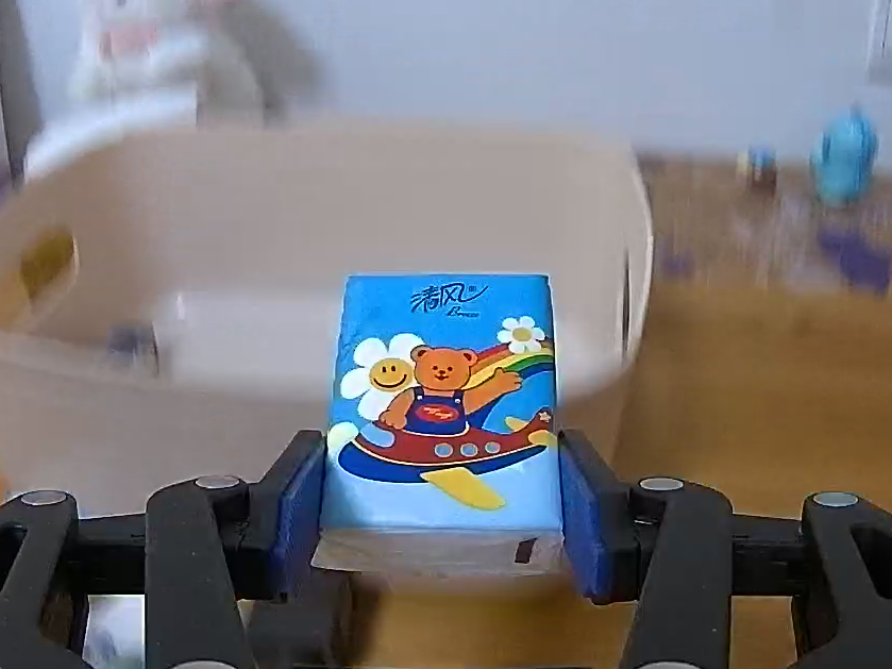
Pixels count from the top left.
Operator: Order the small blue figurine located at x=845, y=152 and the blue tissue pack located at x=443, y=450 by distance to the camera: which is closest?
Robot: The blue tissue pack.
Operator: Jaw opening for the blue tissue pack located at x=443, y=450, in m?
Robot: 0.037 metres.
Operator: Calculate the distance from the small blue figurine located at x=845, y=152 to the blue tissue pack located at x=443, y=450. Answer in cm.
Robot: 52.1 centimetres.
